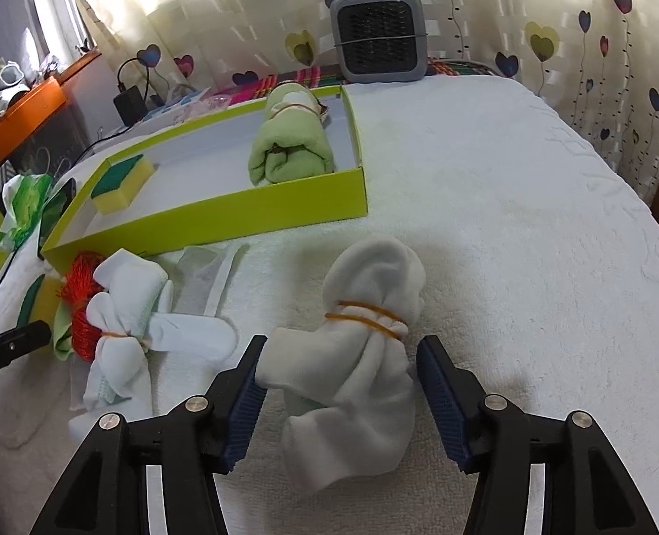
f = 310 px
[INFO] pixel x=478, y=178 range from camera: 186 mm
[INFO] pixel x=508, y=202 range from camera: 168 mm
[INFO] pixel x=592, y=181 range from camera: 167 mm
[INFO] pixel x=550, y=71 range from camera: 372 mm
[INFO] pixel x=540, y=204 range from camera: 162 mm
[INFO] pixel x=119, y=155 range from camera: 274 mm
[INFO] camera range to pixel x=561, y=343: 108 mm
